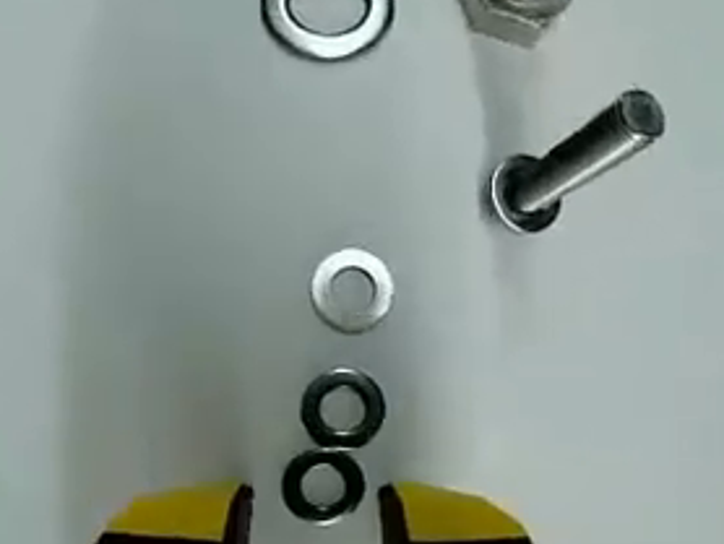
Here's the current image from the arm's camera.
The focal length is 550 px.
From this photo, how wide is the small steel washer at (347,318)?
19 millimeters
